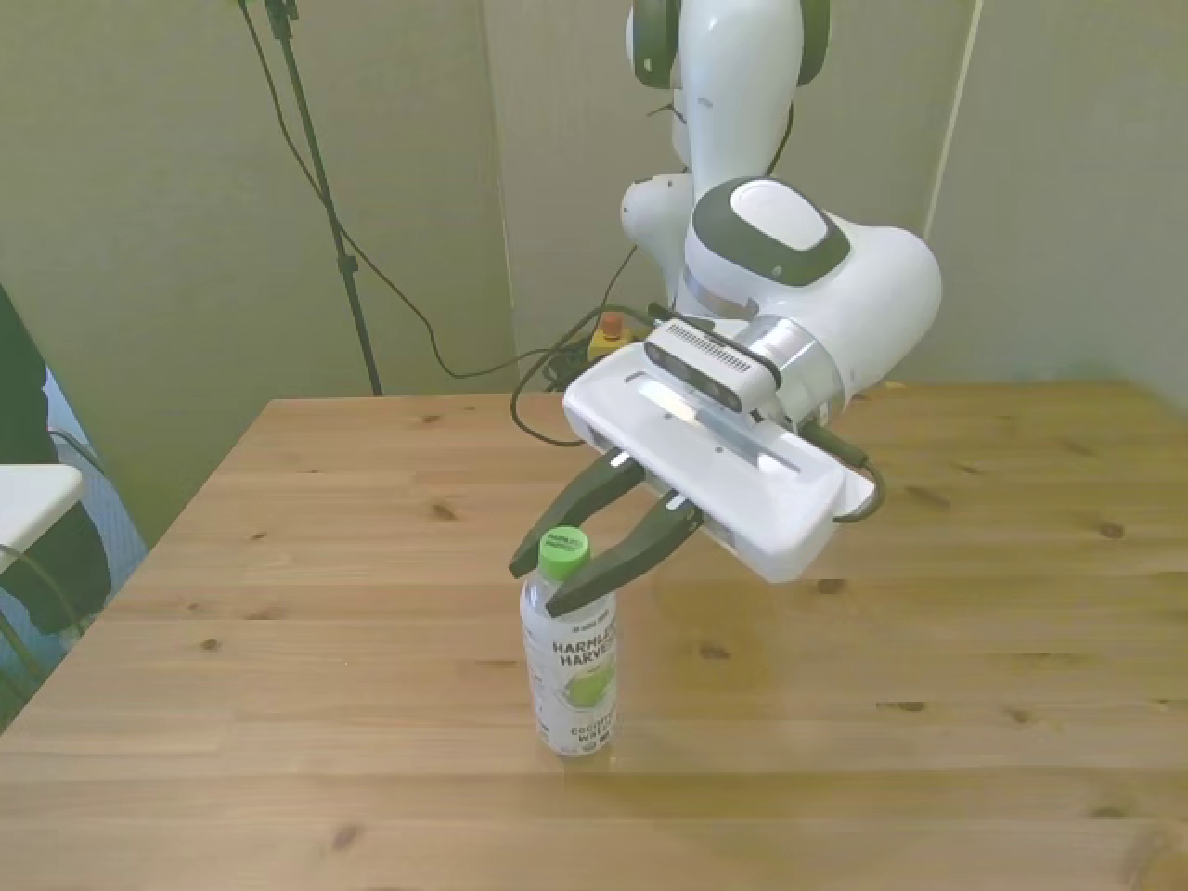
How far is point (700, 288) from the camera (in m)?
0.514
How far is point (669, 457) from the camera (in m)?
0.439
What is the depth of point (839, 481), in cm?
40.0
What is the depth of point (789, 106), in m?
0.617
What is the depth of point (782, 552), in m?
0.383
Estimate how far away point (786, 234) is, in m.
0.469
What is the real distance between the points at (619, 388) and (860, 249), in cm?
18.5
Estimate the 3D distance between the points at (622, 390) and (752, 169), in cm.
28.4
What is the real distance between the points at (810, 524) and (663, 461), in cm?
9.5
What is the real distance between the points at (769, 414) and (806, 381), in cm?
3.0
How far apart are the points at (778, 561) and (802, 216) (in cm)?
23.3
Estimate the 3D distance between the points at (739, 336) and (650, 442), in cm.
8.9
